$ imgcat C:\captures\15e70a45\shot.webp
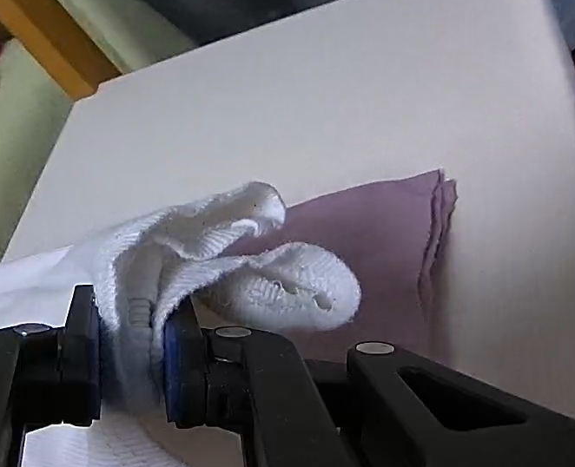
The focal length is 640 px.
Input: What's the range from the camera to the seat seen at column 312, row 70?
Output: About 377 millimetres from the camera.
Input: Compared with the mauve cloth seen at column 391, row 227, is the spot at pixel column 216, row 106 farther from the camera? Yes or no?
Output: yes
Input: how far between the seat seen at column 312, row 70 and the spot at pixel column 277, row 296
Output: About 269 millimetres, straight-line.
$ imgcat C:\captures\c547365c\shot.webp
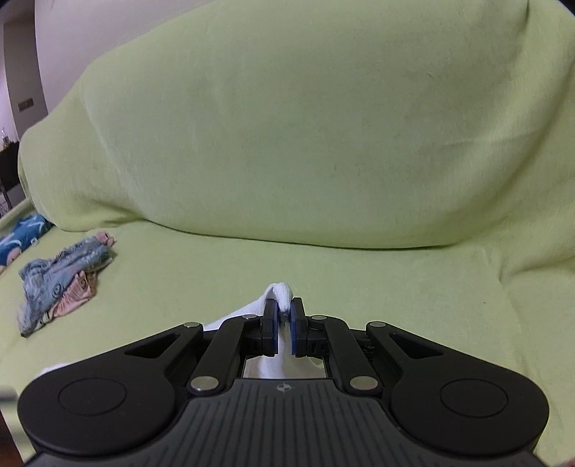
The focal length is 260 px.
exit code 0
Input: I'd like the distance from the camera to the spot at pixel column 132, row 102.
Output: The spot at pixel column 132, row 102 sits about 404 millimetres away.
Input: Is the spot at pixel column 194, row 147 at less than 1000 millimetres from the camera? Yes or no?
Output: yes
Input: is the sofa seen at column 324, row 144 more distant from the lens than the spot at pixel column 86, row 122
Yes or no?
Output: no
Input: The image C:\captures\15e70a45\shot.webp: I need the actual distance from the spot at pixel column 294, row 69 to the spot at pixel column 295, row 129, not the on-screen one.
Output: roughly 50 millimetres
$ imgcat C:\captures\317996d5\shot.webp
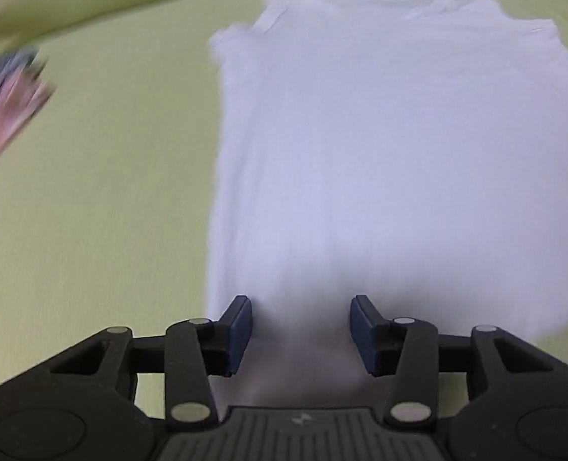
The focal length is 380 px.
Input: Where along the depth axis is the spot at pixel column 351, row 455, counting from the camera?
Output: 50 millimetres.
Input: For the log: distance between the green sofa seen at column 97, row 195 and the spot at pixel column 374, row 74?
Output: Close to 229 millimetres.
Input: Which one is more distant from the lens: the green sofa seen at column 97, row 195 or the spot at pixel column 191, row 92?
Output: That's the spot at pixel column 191, row 92.
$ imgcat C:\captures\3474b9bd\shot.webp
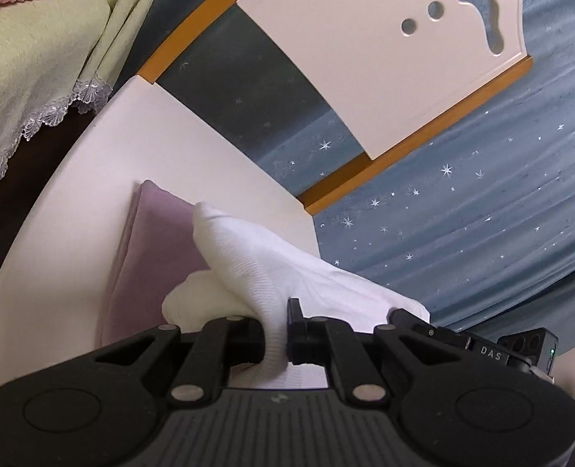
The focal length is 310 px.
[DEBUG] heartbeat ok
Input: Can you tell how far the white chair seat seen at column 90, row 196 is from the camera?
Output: Approximately 220 millimetres.
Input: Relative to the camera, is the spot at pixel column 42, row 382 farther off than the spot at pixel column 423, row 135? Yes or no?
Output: no
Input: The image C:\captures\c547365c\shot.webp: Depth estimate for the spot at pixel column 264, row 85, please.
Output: Around 320 millimetres.
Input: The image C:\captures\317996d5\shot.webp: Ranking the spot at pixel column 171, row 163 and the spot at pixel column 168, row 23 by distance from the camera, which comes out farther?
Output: The spot at pixel column 168, row 23 lies farther out.
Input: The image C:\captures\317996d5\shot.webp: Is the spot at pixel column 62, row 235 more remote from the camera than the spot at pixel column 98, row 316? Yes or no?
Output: yes
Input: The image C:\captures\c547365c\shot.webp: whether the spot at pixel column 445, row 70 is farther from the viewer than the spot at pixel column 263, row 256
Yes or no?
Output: no
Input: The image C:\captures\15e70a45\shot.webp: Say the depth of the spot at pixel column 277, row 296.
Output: 132 millimetres from the camera.
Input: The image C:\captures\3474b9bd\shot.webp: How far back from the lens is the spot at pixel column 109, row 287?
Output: I'd estimate 204 millimetres.
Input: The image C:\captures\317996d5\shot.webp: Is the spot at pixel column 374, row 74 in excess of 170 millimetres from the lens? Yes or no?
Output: yes
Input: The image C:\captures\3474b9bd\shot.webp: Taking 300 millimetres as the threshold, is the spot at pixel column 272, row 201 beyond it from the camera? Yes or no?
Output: yes
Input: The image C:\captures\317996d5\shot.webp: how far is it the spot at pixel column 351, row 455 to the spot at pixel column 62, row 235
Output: About 255 millimetres apart.
